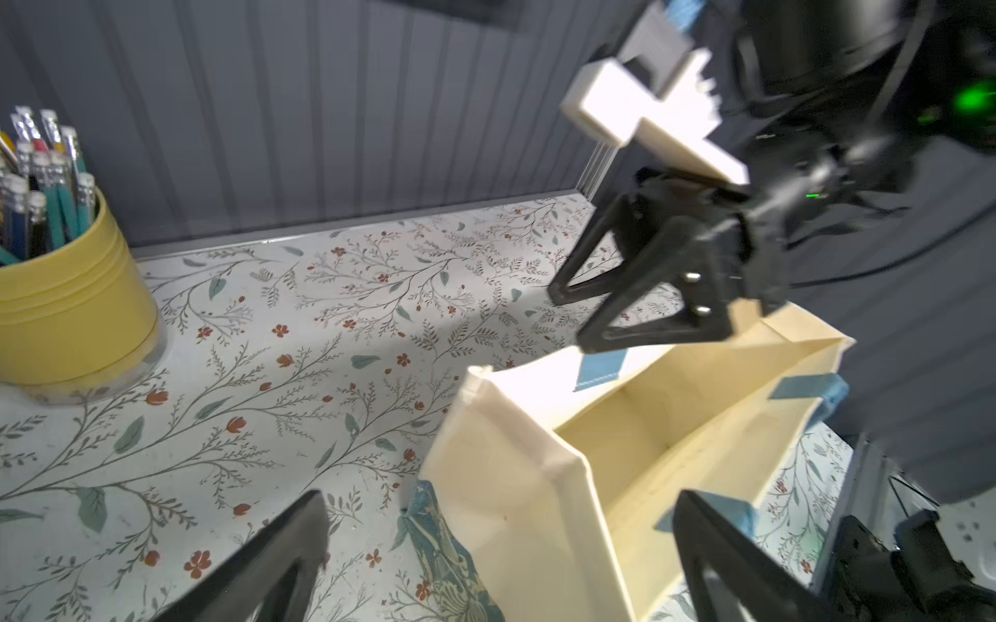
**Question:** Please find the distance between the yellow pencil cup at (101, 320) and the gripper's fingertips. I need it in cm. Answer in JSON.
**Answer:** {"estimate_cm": 34.9}

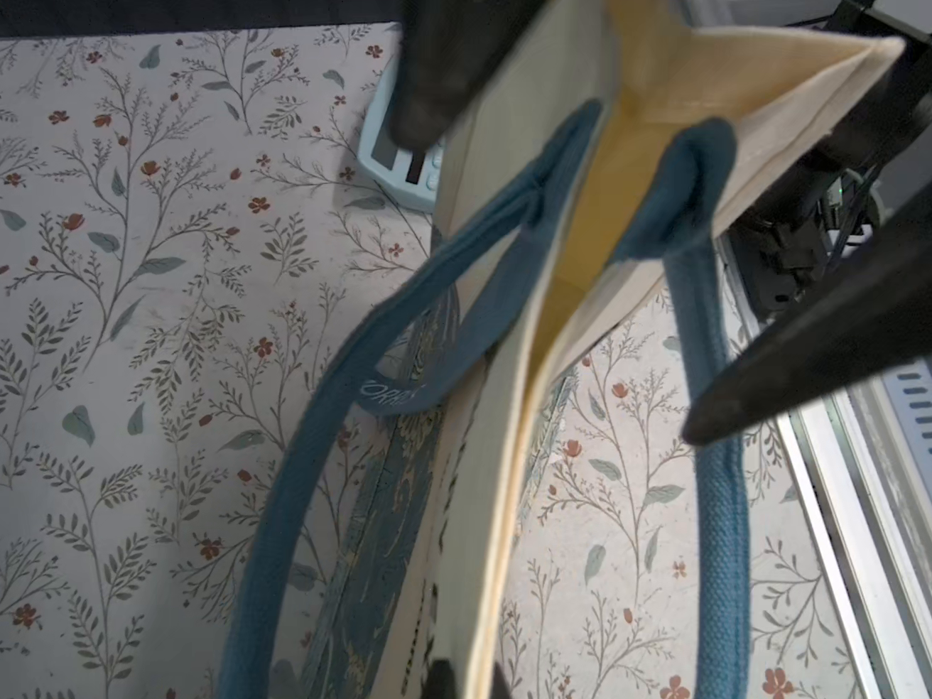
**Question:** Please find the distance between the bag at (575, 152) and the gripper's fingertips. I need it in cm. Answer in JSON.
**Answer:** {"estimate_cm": 9.8}

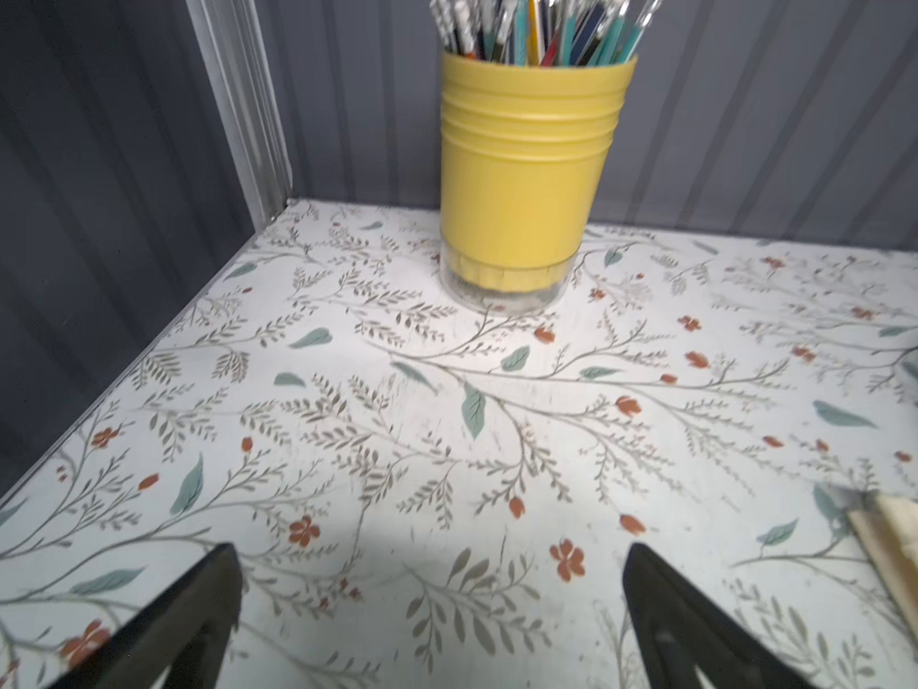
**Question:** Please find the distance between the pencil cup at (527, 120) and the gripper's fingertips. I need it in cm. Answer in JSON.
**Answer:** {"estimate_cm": 19.9}

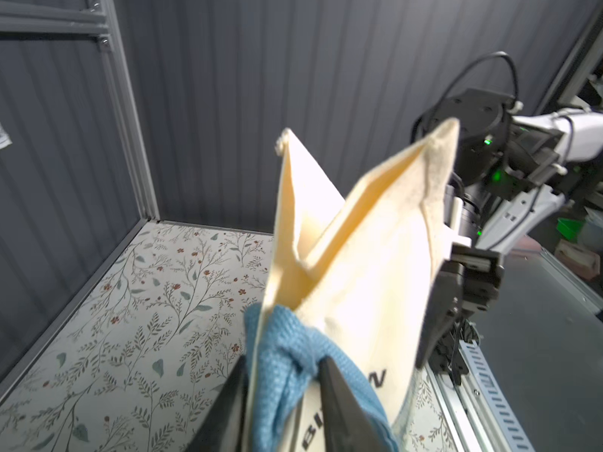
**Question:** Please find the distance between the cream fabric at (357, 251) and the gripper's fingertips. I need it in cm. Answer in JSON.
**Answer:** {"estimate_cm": 5.0}

